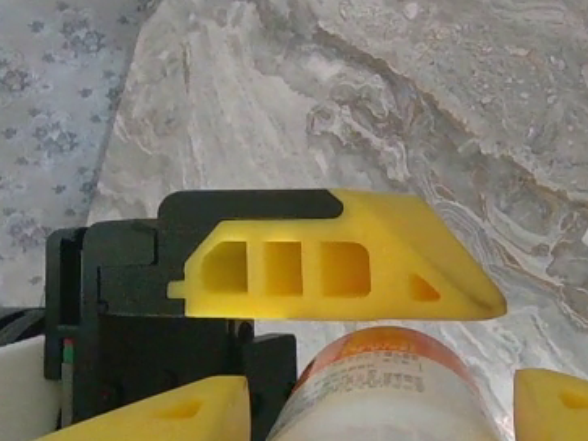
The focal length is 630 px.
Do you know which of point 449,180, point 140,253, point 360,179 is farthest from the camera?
point 360,179

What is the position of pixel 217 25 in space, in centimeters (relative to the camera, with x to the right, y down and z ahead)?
(-6.4, -16.6, 53.5)

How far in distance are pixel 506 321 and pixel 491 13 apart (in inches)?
6.38

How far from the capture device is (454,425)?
7.7 centimetres

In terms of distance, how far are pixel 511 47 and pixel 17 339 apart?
0.260 m

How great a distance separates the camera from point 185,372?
6.82 inches

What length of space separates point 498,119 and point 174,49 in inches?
14.44

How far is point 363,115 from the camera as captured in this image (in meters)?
0.395

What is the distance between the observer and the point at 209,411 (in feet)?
0.270

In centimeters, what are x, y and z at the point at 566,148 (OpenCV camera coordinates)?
(13.0, -3.4, 28.7)

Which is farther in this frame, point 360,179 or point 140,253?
point 360,179

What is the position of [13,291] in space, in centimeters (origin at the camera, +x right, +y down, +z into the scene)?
(-31.6, 7.8, 77.1)

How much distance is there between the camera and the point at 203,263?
14.5 cm

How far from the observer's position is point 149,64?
2.064ft

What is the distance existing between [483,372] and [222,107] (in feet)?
1.004

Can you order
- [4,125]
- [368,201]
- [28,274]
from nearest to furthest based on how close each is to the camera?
[368,201], [4,125], [28,274]

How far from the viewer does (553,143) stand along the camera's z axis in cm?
29.3

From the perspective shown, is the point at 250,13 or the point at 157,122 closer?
the point at 250,13

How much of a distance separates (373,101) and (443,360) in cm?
30.8

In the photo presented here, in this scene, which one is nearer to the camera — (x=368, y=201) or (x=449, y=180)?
(x=368, y=201)

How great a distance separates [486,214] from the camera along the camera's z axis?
32.1cm

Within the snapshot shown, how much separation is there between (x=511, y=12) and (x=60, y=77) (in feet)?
1.723

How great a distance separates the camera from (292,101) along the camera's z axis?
0.452m
